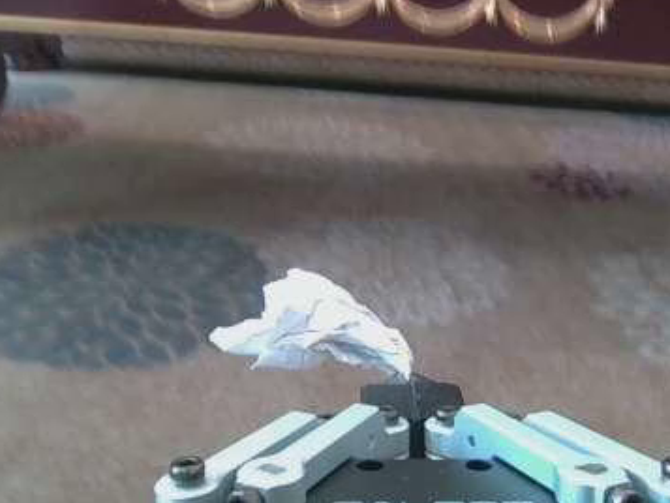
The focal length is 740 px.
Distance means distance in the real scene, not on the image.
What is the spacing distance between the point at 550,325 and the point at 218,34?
0.504 meters

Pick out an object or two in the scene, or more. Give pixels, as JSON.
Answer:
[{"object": "crumpled white paper scrap", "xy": [308, 325]}]

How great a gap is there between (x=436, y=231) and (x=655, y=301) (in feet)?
1.073

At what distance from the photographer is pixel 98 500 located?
1.918ft

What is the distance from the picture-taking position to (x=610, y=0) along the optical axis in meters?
0.701

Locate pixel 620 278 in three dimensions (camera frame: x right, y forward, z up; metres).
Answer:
(0.395, 0.999, -0.038)

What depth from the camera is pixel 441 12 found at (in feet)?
2.335

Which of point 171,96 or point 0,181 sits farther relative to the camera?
point 171,96

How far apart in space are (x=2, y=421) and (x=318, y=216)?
58.0cm

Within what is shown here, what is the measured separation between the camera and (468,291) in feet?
3.076

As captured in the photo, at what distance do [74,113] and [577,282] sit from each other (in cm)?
110.6

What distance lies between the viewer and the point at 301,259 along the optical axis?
39.43 inches

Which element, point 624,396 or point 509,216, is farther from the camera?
point 509,216

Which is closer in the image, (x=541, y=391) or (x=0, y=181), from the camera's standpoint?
(x=541, y=391)

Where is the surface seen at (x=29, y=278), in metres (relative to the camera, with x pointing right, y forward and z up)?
(-0.368, 0.904, -0.033)

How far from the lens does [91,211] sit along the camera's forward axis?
1.105m

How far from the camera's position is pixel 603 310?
0.910 meters

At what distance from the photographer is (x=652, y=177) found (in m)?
1.427
